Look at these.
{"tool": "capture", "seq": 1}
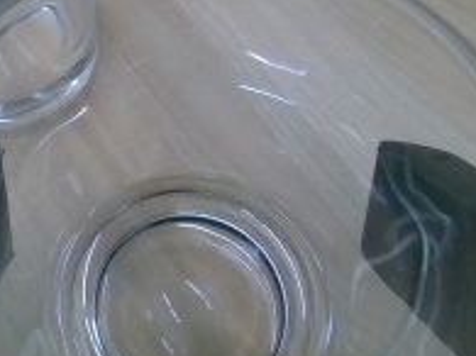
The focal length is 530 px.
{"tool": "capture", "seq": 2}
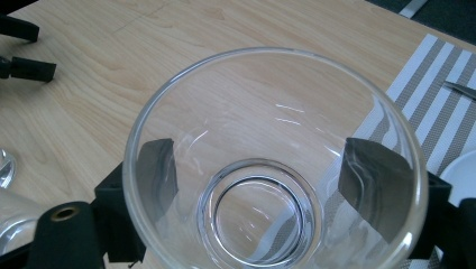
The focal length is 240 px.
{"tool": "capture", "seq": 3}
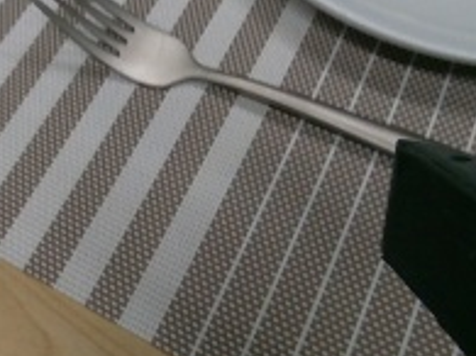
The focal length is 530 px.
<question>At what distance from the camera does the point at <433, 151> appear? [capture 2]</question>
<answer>254 mm.</answer>
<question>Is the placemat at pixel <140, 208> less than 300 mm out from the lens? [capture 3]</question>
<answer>Yes.</answer>
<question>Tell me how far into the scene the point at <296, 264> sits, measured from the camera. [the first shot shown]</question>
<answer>135 mm.</answer>
